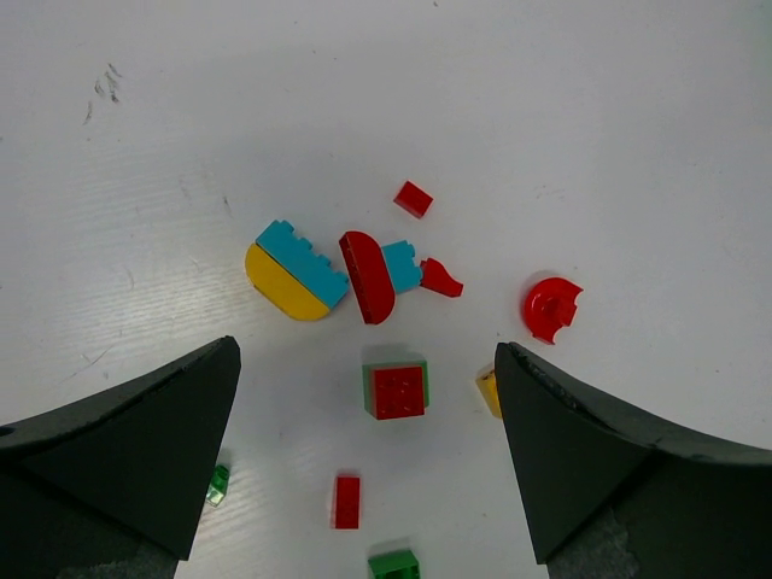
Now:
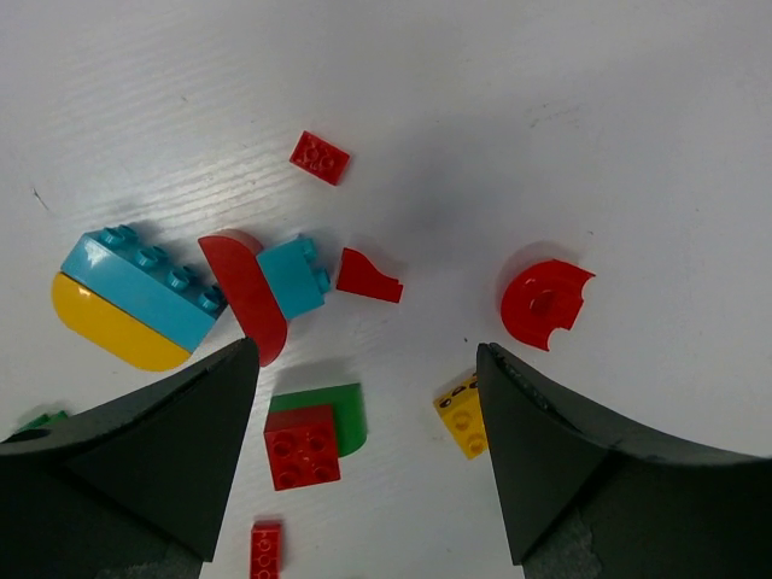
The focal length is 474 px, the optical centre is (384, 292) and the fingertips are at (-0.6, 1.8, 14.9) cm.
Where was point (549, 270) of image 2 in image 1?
[553, 285]
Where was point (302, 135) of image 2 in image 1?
[405, 183]
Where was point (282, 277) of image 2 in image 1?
[395, 262]
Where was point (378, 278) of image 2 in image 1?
[448, 280]
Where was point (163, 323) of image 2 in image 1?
[314, 285]
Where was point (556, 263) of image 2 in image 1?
[557, 280]
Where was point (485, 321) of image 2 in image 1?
[510, 320]
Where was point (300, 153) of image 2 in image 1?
[402, 195]
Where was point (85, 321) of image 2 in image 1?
[262, 278]
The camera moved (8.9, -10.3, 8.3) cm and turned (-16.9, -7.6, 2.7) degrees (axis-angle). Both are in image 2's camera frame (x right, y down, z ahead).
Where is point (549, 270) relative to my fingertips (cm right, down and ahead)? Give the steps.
Match in image 1: (553, 285)
Lens distortion: small
Corrected for the turn = (553, 285) rotated by (16.9, 7.6, -2.7) degrees = (636, 124)
Parallax in y = 124 − 270 = -146 px
Pixels from centre = 124 − 292 = -168 px
Depth = (focal length × move down − pixels from centre × move ahead) ÷ parallax = (474 × (-10.3) − (-168) × 8.3) ÷ (-146) = (-4882.2 − (-1394.4)) ÷ (-146) = -3487.8 ÷ (-146) = 23.9 cm
Right of the camera = (x − centre x) × depth ÷ focal length = (549 − 384) × 23.9 ÷ 474 = 8.3 cm
Down from the camera = (y − centre y) × depth ÷ focal length = (270 − 292) × 23.9 ÷ 474 = -1.1 cm
From the fingertips = (right, down, depth) − fingertips = (8.3, -1.1, 23.9) − (-0.6, 1.8, 14.9) = (8.9, -2.9, 9.0) cm
Between the fingers? no
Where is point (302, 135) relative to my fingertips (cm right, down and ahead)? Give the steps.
Match in image 1: (405, 183)
Lens distortion: small
Corrected for the turn = (405, 183) rotated by (16.9, 7.6, -2.7) degrees = (466, 14)
Parallax in x = 466 − 302 = 164 px
Pixels from centre = 466 − 384 = 82 px
Depth = (focal length × move right − pixels from centre × move ahead) ÷ parallax = (474 × 8.9 − 82 × 8.3) ÷ 164 = (4218.6 − 680.6) ÷ 164 = 3538 ÷ 164 = 21.6 cm
Right of the camera = (x − centre x) × depth ÷ focal length = (302 − 384) × 21.6 ÷ 474 = -3.7 cm
Down from the camera = (y − centre y) × depth ÷ focal length = (135 − 292) × 21.6 ÷ 474 = -7.2 cm
From the fingertips = (right, down, depth) − fingertips = (-3.7, -7.2, 21.6) − (-0.6, 1.8, 14.9) = (-3.1, -9.0, 6.7) cm
Between the fingers? no
